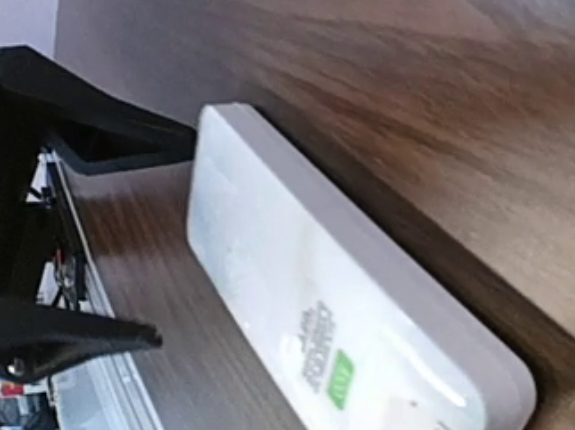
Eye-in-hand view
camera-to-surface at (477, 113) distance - 0.113 m
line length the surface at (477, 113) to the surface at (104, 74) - 0.336 m
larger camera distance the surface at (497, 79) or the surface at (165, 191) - The surface at (165, 191)
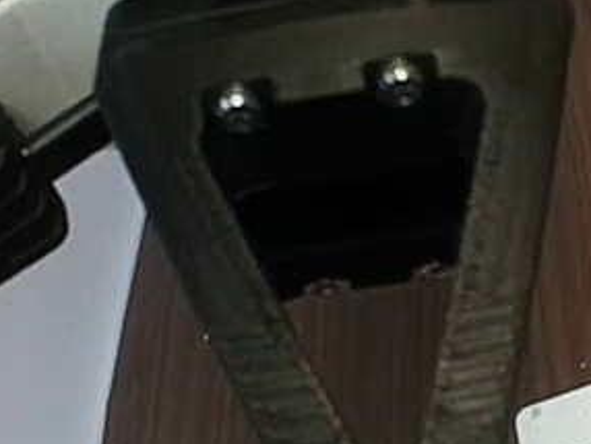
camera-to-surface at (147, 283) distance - 0.737 m
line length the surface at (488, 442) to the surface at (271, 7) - 0.062 m
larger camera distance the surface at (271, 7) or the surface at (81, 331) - The surface at (81, 331)
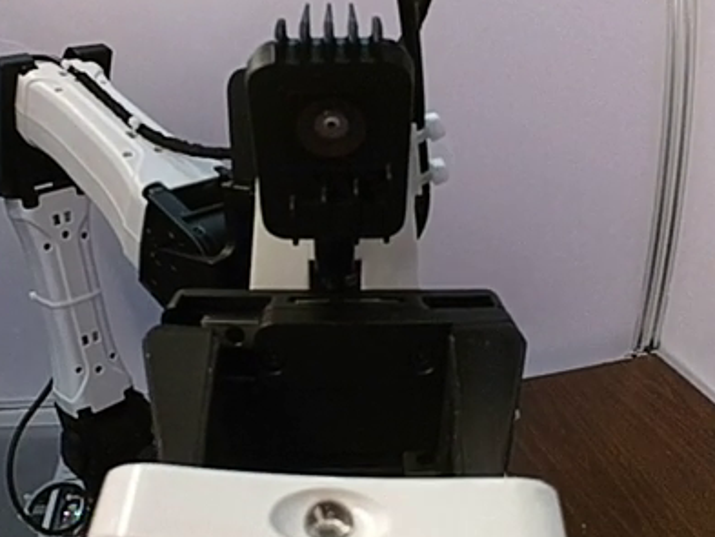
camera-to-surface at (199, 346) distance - 0.151 m
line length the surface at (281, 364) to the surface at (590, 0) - 0.750 m
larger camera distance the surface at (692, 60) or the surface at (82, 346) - The surface at (692, 60)
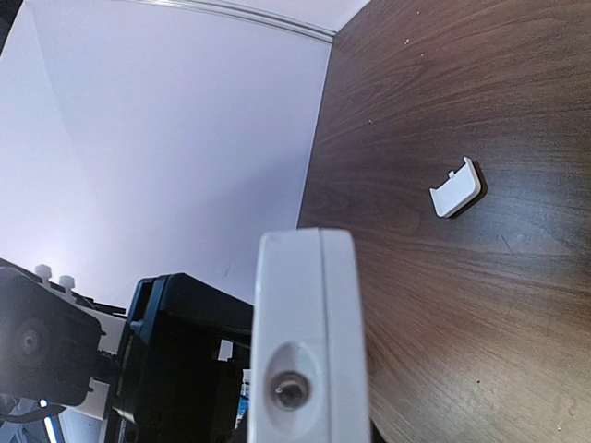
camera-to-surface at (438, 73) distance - 0.320 m
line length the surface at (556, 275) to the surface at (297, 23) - 0.812 m
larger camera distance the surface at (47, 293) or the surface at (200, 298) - The surface at (200, 298)
